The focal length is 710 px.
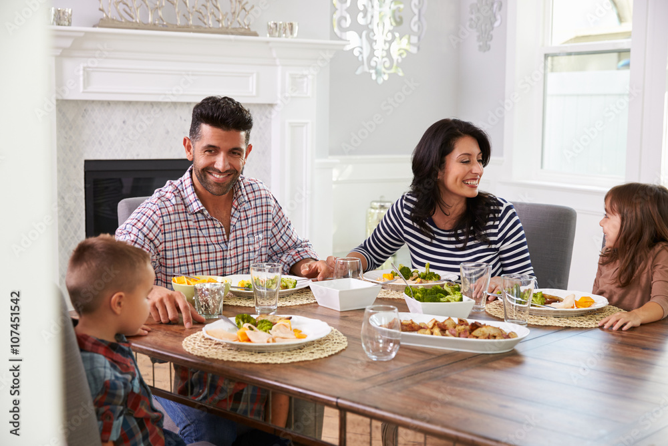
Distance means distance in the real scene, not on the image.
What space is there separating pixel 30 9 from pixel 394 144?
278cm

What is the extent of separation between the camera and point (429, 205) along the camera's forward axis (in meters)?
2.42

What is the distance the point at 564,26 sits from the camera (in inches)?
185

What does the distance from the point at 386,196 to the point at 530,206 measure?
2.58 m

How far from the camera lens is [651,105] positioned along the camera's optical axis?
12.7 feet

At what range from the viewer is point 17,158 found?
1.18m

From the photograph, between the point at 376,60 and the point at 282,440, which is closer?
the point at 282,440

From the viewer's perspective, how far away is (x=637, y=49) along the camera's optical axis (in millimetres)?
3953

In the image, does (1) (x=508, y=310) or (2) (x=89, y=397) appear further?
(1) (x=508, y=310)

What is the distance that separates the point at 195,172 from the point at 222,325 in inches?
30.7

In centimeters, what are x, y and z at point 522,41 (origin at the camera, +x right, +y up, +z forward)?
(128, 123, 481)

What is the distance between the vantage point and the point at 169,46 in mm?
3920

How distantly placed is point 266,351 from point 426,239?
3.62 feet

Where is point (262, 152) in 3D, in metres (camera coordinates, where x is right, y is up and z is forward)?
(-0.44, 0.43, 4.34)

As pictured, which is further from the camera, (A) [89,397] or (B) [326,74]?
(B) [326,74]

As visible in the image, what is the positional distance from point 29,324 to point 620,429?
90cm

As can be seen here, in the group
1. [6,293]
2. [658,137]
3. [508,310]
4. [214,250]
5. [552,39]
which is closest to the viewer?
[6,293]

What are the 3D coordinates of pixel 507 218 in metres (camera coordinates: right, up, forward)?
(0.57, 0.01, 2.32)

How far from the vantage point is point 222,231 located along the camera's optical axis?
224 cm

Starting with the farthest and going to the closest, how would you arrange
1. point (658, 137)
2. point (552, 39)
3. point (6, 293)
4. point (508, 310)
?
point (552, 39) → point (658, 137) → point (508, 310) → point (6, 293)

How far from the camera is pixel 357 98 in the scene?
5.01 meters

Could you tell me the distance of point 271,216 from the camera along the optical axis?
238 cm

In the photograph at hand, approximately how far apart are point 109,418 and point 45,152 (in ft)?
9.16
